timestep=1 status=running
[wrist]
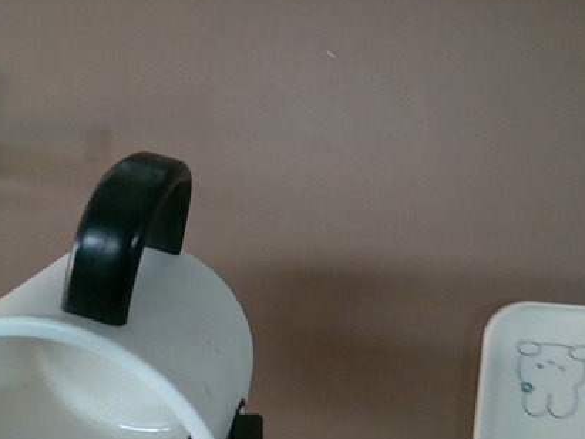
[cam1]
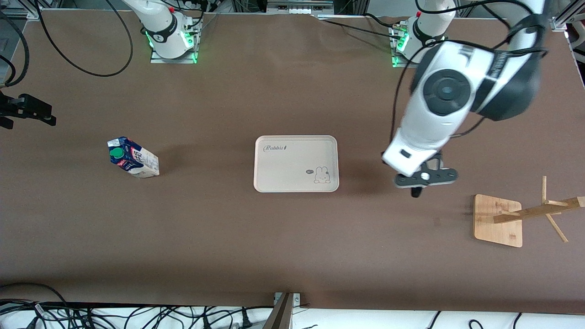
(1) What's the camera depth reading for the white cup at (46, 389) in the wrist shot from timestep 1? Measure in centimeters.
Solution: 19.3 centimeters
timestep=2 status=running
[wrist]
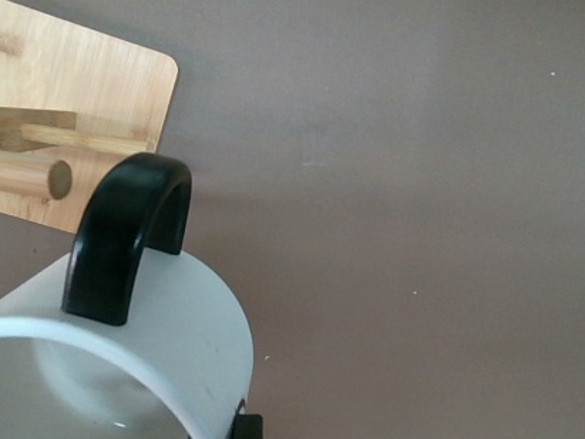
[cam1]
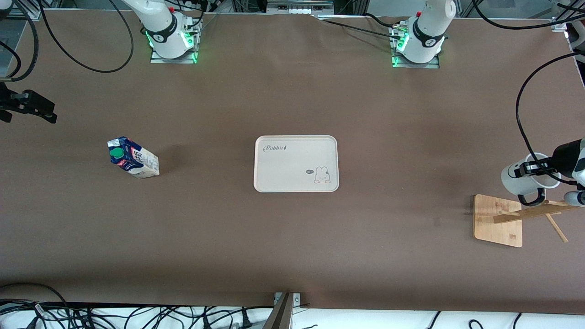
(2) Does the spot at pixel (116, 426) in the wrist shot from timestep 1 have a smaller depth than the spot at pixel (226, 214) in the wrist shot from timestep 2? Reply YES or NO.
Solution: YES
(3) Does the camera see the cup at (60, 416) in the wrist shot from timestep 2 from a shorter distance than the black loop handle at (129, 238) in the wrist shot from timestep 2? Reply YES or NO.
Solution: NO
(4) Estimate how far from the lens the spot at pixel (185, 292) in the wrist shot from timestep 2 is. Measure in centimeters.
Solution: 16.2 centimeters
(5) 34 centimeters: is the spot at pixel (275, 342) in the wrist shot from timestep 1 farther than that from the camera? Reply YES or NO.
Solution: YES
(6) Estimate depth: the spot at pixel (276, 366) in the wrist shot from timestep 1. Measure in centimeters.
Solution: 47.8 centimeters
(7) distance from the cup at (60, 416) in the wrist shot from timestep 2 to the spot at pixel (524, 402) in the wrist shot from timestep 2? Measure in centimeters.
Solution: 48.1 centimeters
